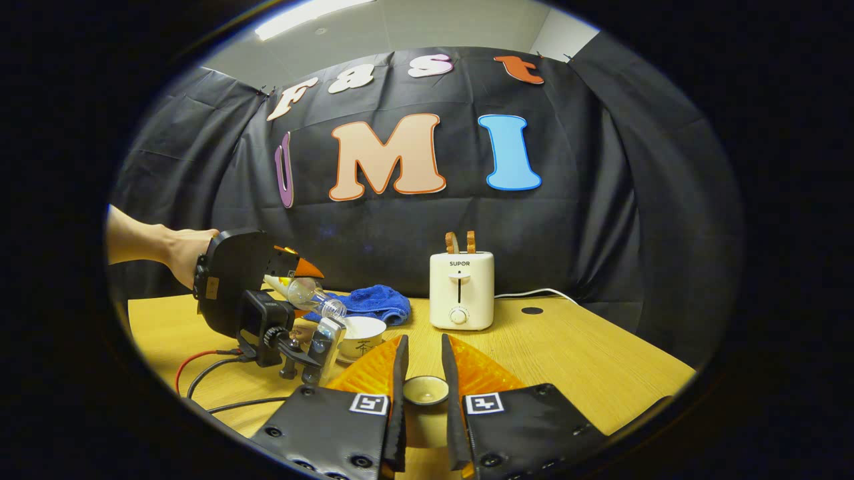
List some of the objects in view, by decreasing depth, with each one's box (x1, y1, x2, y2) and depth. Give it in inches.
- orange letter: [329, 113, 446, 201]; 23.4 in
- blue letter: [478, 115, 542, 191]; 21.9 in
- blue towel: [303, 285, 411, 326]; 17.9 in
- white toaster: [429, 251, 494, 330]; 15.0 in
- small ceramic cup: [338, 316, 386, 362]; 11.4 in
- white bowl: [403, 375, 449, 406]; 3.5 in

